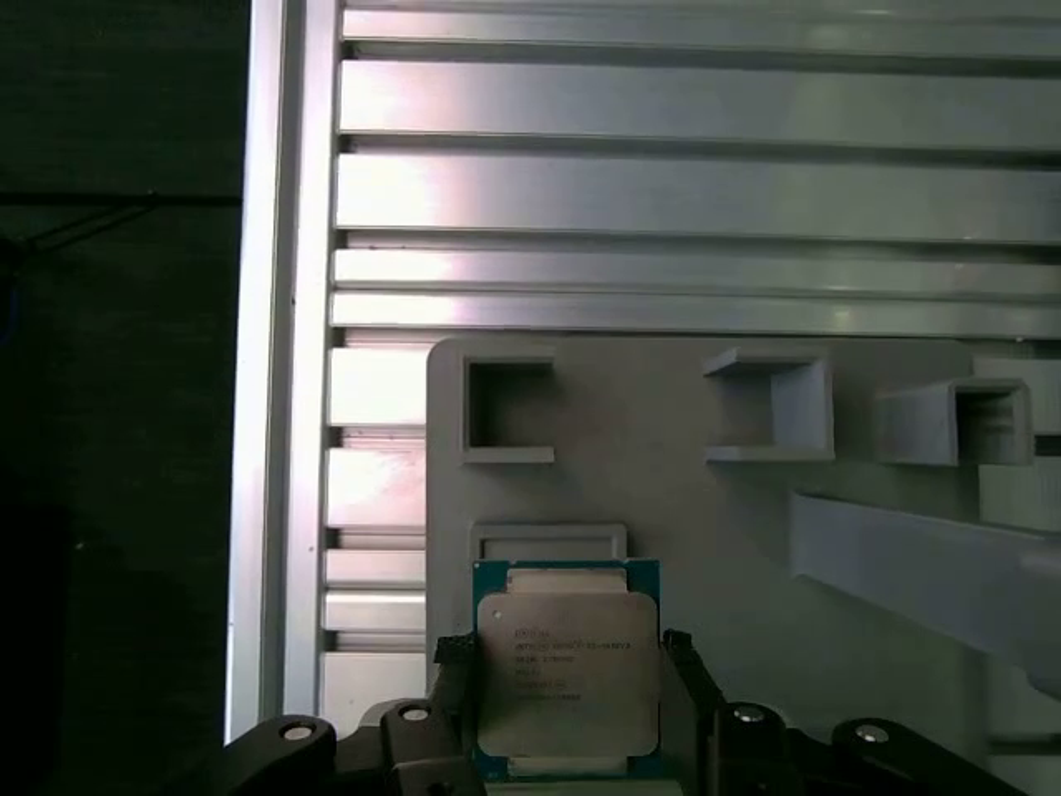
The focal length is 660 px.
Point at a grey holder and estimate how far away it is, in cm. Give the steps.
Position in the image: (925, 413)
Opposite edges: (954, 378), (954, 465)
Span in the image = 465 − 378 = 87 px
Physical span ≈ 2.9 cm
Distance = focal length × physical span / span in the image = 660 × 2.9 / 87 = 22.0 cm
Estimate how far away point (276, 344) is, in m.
0.262
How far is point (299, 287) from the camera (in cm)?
26.4
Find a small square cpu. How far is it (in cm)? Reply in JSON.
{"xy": [569, 629], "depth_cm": 15.3}
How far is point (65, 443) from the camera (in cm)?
108.8
